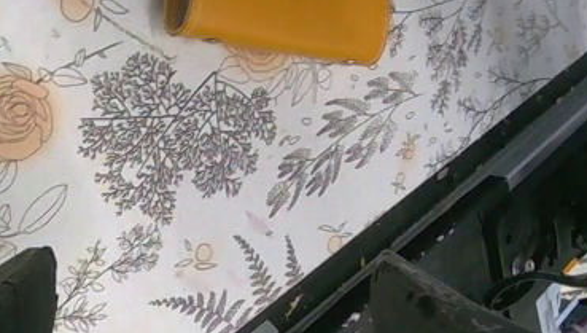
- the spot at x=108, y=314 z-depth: 22.9 centimetres.
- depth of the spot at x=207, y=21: 22.6 centimetres.
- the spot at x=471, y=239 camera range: 38.3 centimetres.
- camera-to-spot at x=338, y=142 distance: 30.3 centimetres.
